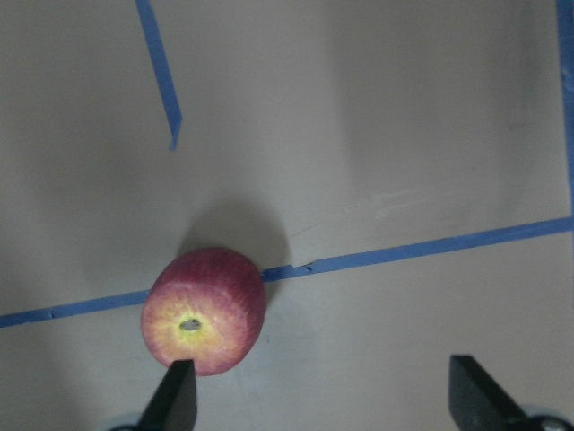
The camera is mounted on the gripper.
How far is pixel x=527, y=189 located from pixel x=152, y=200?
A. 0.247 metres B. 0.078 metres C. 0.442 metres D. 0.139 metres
A.
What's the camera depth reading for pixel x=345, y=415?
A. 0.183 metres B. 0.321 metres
B.
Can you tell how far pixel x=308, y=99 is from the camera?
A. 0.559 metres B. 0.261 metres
B.
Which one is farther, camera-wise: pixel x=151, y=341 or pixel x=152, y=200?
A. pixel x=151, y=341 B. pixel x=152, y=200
B.
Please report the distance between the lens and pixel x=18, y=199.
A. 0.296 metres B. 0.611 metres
A.
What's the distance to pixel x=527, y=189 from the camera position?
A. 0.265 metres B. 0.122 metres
A.
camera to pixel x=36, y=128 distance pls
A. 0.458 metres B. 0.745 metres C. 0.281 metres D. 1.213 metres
C.
